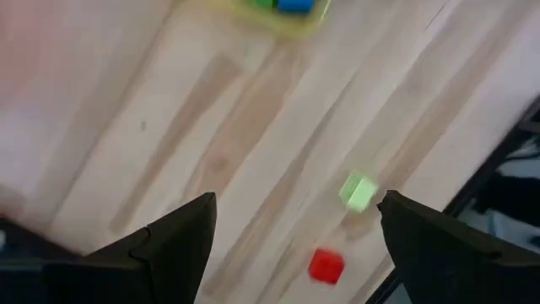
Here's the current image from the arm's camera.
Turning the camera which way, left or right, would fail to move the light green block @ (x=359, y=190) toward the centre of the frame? left
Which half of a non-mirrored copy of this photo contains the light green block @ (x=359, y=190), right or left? right
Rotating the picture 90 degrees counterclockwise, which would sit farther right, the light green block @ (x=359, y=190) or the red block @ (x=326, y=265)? the red block
